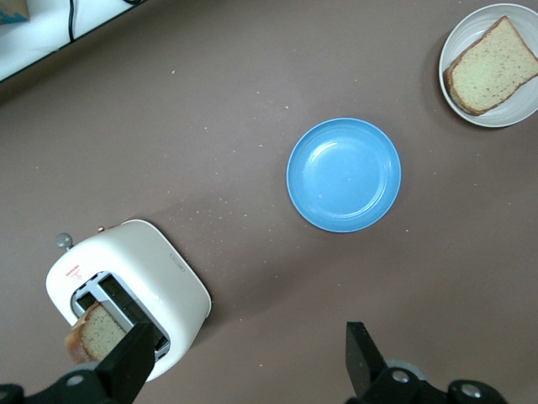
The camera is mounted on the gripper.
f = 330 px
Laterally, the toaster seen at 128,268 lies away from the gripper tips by 0.19 m left.
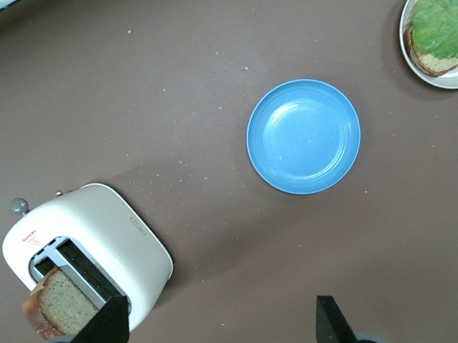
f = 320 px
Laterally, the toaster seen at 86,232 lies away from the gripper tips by 0.21 m left.
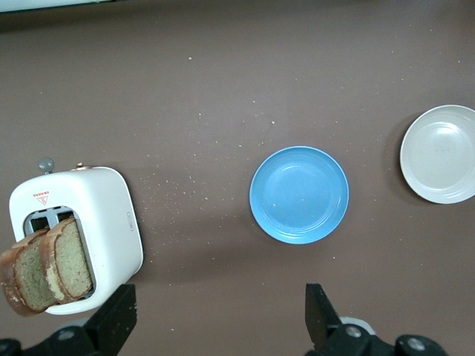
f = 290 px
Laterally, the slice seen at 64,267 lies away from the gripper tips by 0.23 m left.
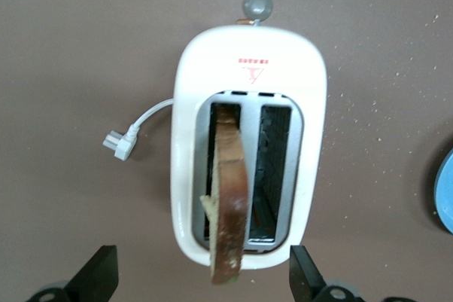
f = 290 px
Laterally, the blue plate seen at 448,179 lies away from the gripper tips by 0.34 m right.
